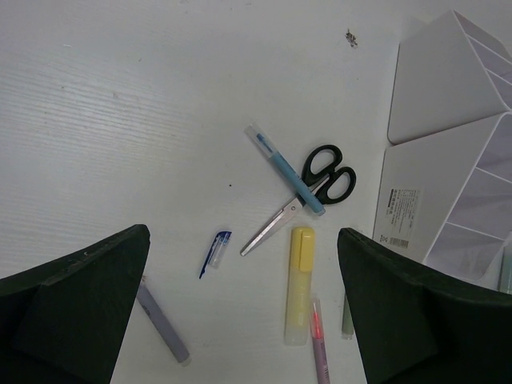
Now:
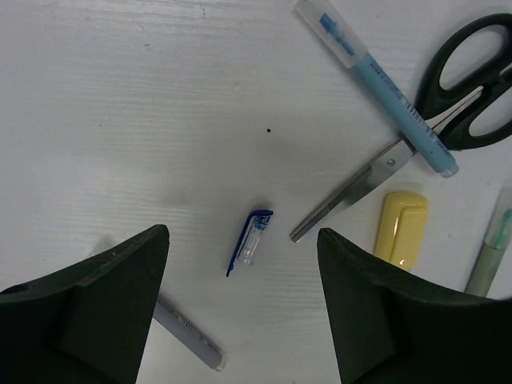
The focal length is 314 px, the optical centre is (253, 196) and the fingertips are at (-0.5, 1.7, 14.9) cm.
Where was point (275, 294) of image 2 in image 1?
[231, 295]
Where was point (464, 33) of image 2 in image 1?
[317, 150]
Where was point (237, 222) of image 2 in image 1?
[208, 240]
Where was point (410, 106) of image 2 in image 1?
[300, 179]
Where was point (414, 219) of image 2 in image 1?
[308, 239]
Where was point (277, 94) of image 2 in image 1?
[234, 168]
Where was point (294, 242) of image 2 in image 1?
[243, 256]
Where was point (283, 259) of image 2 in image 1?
[236, 268]
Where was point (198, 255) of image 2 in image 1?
[182, 261]
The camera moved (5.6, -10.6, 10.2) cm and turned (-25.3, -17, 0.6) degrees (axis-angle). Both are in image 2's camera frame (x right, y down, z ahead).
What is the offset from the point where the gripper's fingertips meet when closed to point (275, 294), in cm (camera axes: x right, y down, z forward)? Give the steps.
Match in image 1: (231, 295)
Lens distortion: small
Corrected for the turn = (231, 295) rotated by (25.3, 17, -0.6) degrees = (326, 152)
Disparity in y = 152 - 294 = -142 px
Pixels from centre = 152 - 196 = -44 px
Depth = (focal length * move down - pixels from centre * move ahead) / disparity = (314 * (-10.6) - (-44) * 10.2) / (-142) = (-3328.4 - (-448.8)) / (-142) = -2879.6 / (-142) = 20.3 cm
Right of the camera = (x - centre x) * depth / focal length = (275 - 253) * 20.3 / 314 = 1.4 cm
Down from the camera = (y - centre y) * depth / focal length = (294 - 196) * 20.3 / 314 = 6.3 cm
From the fingertips = (right, down, depth) - fingertips = (1.4, 6.3, 20.3) - (-0.5, 1.7, 14.9) = (1.9, 4.6, 5.4) cm
Between the fingers? no
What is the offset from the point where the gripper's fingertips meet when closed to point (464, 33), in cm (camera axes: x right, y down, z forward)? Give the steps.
Match in image 1: (317, 150)
Lens distortion: small
Corrected for the turn = (317, 150) rotated by (25.3, 17, -0.6) degrees = (450, -34)
Disparity in y = -34 - 33 = -67 px
Pixels from centre = -34 - 196 = -230 px
Depth = (focal length * move down - pixels from centre * move ahead) / disparity = (314 * (-10.6) - (-230) * 10.2) / (-67) = (-3328.4 - (-2346)) / (-67) = -982.4 / (-67) = 14.7 cm
Right of the camera: about 10.1 cm
Down from the camera: about -7.8 cm
From the fingertips = (right, down, depth) - fingertips = (10.1, -7.8, 14.7) - (-0.5, 1.7, 14.9) = (10.6, -9.5, -0.2) cm
Between the fingers? no
